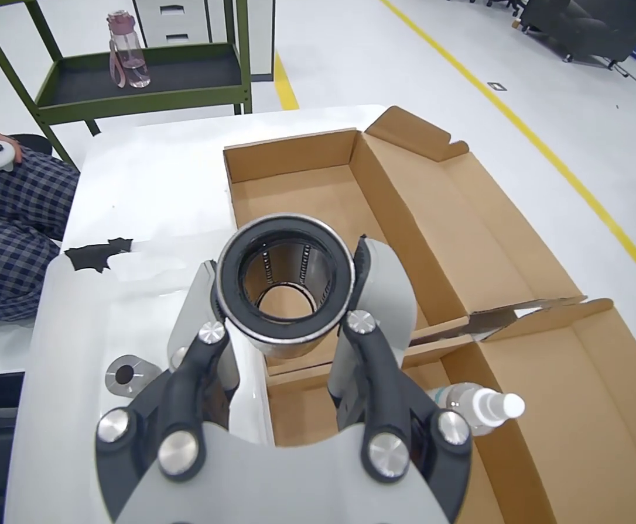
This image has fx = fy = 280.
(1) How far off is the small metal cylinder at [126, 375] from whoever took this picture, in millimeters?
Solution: 257 millimeters.
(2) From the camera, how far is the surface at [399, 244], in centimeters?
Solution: 38.9 centimeters.
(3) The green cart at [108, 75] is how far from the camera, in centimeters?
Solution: 87.0 centimeters.
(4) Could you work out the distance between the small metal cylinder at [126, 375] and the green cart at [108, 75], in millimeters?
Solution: 1112 millimeters.
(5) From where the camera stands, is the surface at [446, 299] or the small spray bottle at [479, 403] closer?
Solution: The small spray bottle at [479, 403].
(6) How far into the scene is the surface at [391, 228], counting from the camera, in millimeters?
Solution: 402 millimeters.
